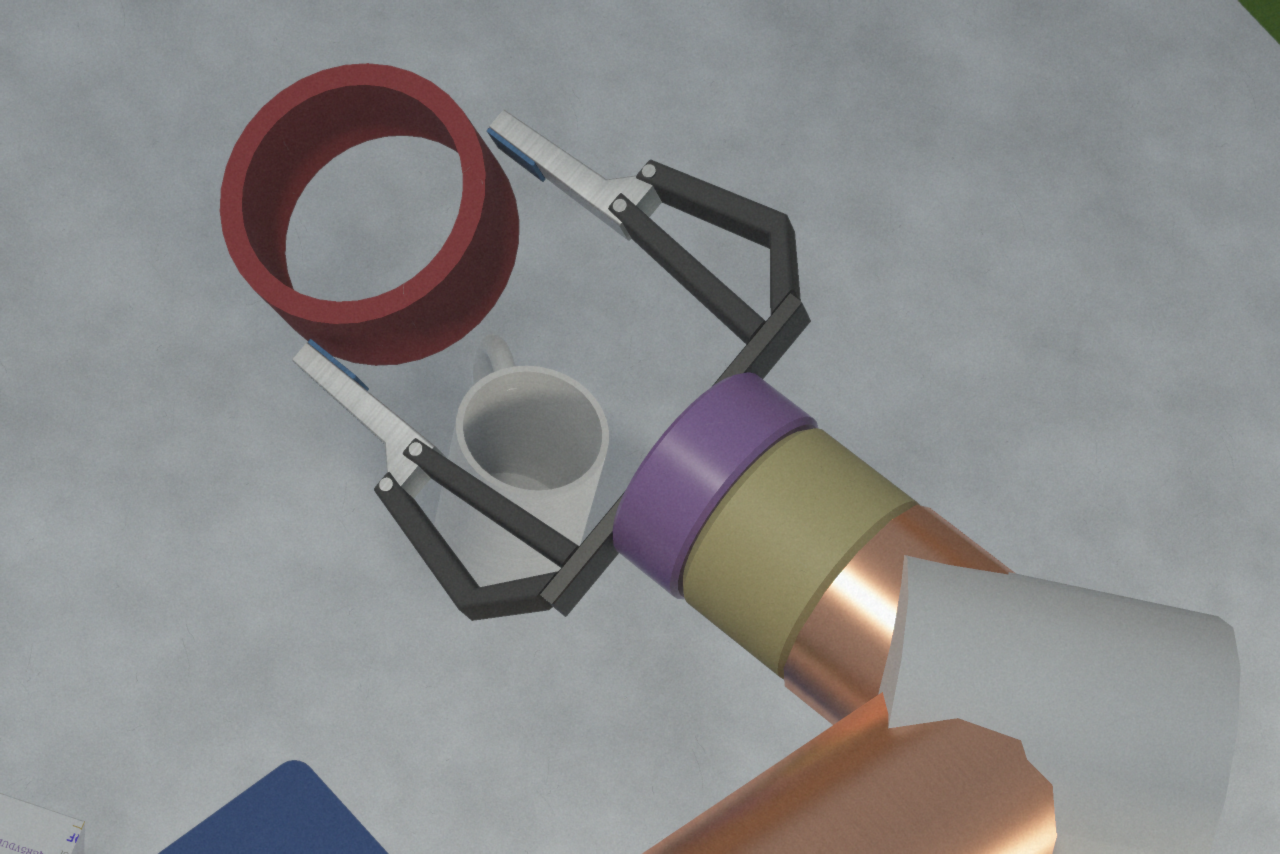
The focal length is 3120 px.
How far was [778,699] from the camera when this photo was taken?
137.8 cm

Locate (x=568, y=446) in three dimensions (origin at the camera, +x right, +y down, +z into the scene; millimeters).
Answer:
(-32, 9, 1378)

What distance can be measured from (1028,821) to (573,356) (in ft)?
1.91

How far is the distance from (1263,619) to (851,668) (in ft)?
1.77

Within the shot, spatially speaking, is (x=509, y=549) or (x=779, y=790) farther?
(x=509, y=549)

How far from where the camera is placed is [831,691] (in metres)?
0.96

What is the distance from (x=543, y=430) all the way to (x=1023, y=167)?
0.33 meters

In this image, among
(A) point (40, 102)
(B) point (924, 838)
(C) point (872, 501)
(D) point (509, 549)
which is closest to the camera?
(B) point (924, 838)

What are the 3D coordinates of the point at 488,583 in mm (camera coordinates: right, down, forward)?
(-67, 69, 1375)

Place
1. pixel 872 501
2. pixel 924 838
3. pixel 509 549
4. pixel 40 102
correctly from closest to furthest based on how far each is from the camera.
pixel 924 838 → pixel 872 501 → pixel 509 549 → pixel 40 102

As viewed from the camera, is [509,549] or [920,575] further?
[509,549]

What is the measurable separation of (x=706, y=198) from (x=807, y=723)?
0.41 m

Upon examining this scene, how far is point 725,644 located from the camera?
4.556 feet

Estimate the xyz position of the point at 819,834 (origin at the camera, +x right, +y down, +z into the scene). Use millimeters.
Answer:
(51, 115, 880)

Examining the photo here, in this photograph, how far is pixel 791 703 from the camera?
137.8 cm

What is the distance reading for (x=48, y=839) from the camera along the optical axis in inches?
47.31

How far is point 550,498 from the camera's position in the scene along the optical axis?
1.31 meters

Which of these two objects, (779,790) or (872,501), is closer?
(779,790)

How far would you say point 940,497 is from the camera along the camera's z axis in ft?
4.75

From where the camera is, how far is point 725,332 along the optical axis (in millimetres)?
1480

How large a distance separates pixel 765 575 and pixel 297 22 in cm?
66.0

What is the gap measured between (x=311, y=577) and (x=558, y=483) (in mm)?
119

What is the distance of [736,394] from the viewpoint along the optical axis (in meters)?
0.98
